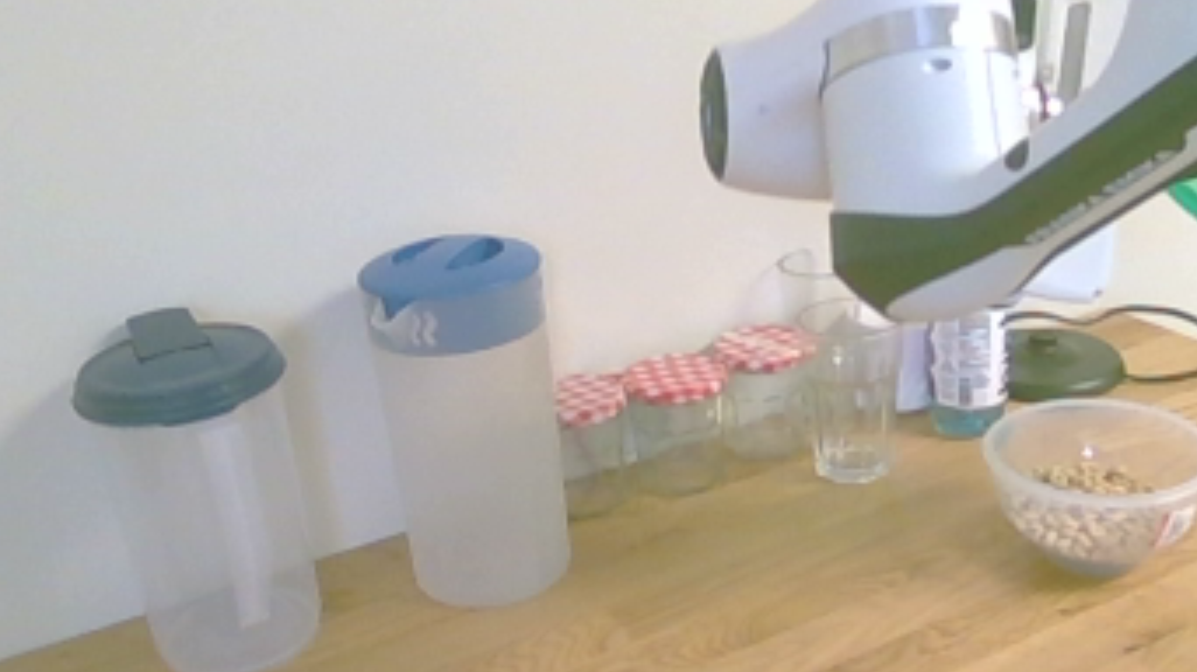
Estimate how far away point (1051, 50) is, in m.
0.76
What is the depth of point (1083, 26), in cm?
77.1
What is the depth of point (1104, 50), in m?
0.78
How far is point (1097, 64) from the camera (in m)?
0.78
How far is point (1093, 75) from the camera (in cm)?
78.1
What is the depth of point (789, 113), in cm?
69.2
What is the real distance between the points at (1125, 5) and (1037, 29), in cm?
6.6
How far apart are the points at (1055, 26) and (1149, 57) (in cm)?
25.8
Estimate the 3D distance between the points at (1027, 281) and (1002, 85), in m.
0.09
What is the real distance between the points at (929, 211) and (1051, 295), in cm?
23.0
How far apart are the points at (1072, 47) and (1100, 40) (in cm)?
1.7
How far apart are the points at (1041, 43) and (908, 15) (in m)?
0.15
